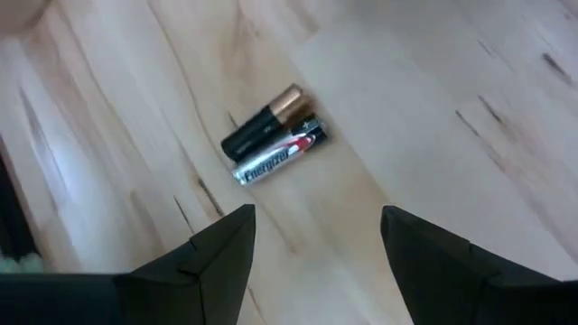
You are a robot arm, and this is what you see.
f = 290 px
distance from camera to the bare wooden table at x=433, y=107? Round it.
12 cm
Which is nearer in depth, pixel x=252, y=306 or pixel x=545, y=264?
pixel x=545, y=264
How do pixel x=323, y=224 and pixel x=5, y=92 compare, which is closer to the camera?
pixel x=323, y=224
How far would I have to move to get from the bare wooden table at x=433, y=107 to pixel x=252, y=306 in a straight line? Round it.
13 cm
Pixel x=489, y=107 — depth? Round it.
12 cm
Measure the straight-line distance from pixel x=5, y=92 to pixel x=429, y=145. Round it.
30 cm
